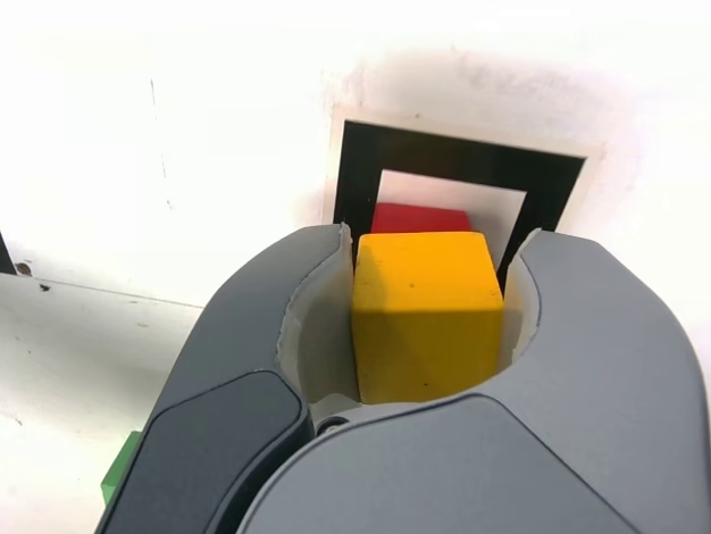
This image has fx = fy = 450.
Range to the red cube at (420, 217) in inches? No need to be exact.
7
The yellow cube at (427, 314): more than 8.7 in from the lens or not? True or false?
false
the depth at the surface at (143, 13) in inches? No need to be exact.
6
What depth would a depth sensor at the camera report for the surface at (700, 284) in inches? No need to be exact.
8
